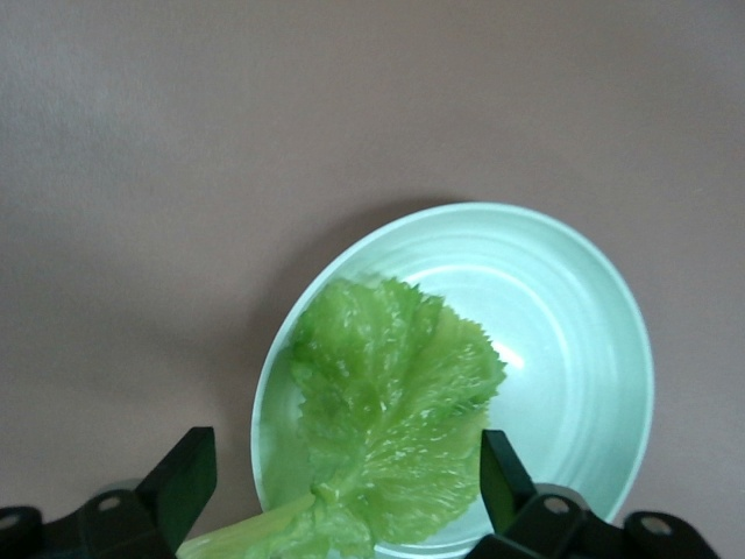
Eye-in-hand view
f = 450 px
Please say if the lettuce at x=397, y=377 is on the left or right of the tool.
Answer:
right
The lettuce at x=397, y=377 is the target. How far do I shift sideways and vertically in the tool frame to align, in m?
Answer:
0.019 m to the right; 0.024 m up
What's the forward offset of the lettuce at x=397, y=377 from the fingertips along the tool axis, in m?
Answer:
around 0.017 m
